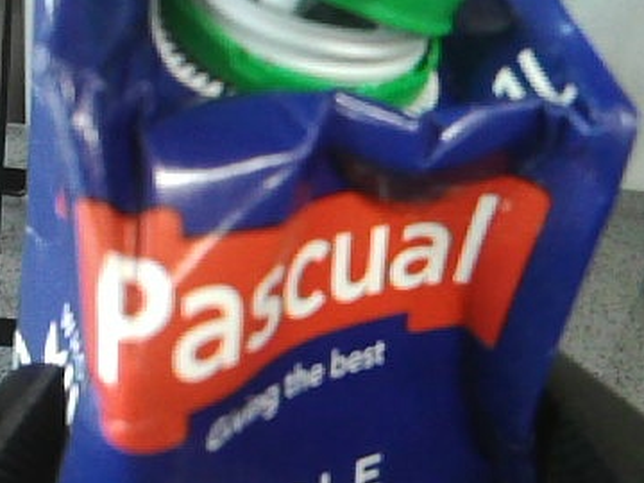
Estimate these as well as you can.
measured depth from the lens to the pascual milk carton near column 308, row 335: 0.079 meters
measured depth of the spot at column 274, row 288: 0.073 meters
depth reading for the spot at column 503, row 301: 0.086 meters
